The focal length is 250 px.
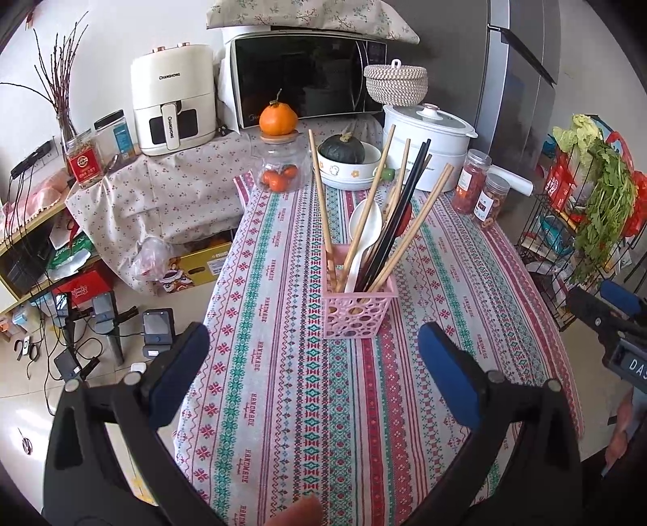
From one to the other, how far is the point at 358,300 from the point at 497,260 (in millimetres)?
360

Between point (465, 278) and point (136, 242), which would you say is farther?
point (136, 242)

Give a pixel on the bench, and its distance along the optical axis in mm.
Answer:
[283, 404], 245 mm

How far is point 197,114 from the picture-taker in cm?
51.9

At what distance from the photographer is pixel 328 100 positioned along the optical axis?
0.61 m

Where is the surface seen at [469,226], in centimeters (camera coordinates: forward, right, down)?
(47.2, 35.0, -6.2)

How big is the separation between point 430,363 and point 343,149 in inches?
19.48

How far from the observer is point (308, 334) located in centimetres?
31.5

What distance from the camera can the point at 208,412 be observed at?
0.23 meters

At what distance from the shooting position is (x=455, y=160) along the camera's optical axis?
0.47 m

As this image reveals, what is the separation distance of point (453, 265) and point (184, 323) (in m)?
0.70

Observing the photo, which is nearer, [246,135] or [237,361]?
[237,361]

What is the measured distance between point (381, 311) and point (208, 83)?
0.67 metres

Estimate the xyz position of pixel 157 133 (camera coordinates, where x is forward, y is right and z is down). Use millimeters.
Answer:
(490, -396, -310)

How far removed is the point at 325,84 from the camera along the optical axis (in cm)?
56.5

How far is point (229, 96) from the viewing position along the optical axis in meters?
0.52

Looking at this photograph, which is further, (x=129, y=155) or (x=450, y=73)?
(x=450, y=73)

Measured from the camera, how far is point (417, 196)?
549 millimetres
